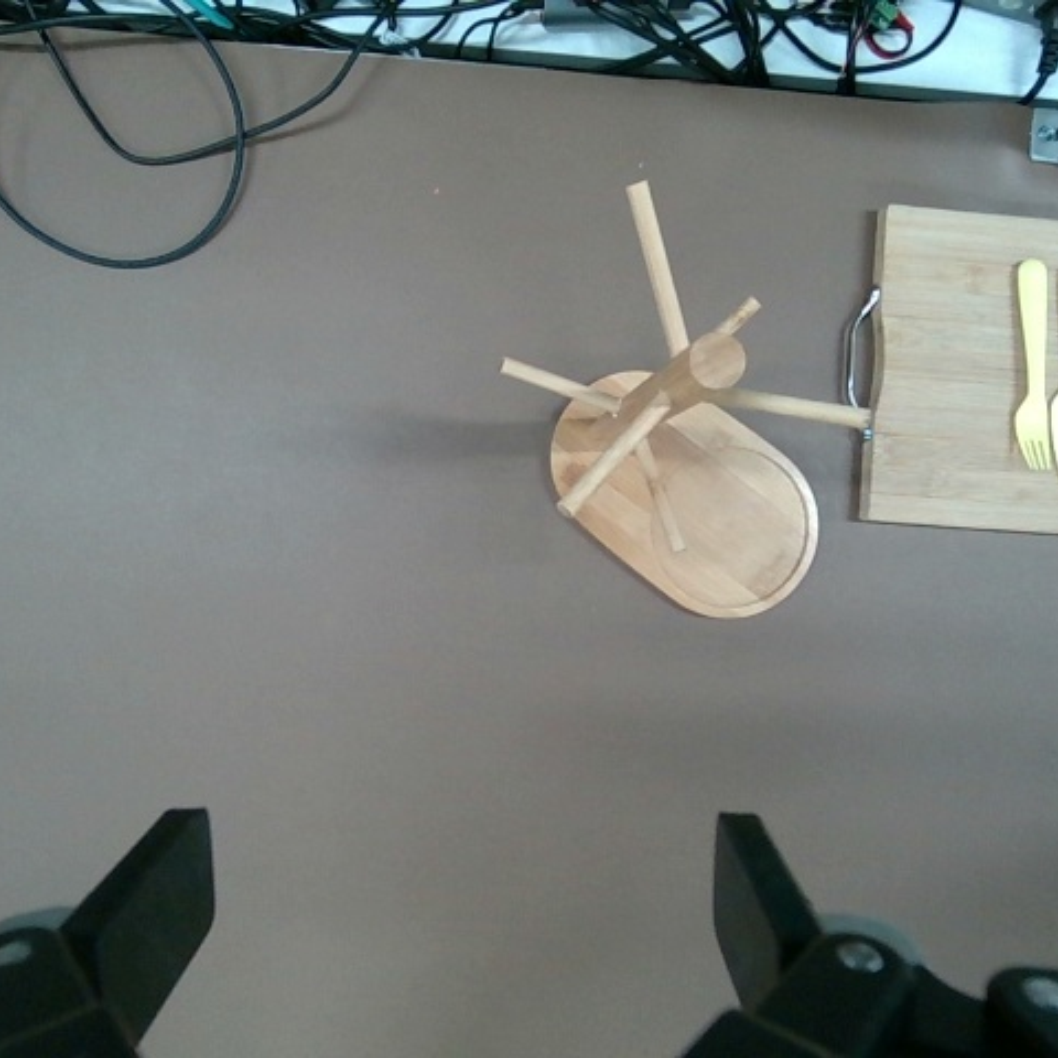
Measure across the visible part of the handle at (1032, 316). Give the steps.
Real span ≈ 9.9 cm
Edges: (1032, 261), (1032, 391)
Span in pixels = 391 - 261 = 130 px
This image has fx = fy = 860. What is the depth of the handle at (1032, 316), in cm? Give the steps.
Depth = focal length * real span / span in pixels = 860 * 9.9 / 130 = 65.5 cm
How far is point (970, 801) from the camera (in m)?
0.665
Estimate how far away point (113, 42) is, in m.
0.622
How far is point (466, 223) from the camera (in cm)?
63.9
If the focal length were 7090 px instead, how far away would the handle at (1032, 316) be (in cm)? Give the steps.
Depth = focal length * real span / span in pixels = 7090 * 9.9 / 130 = 539.9 cm
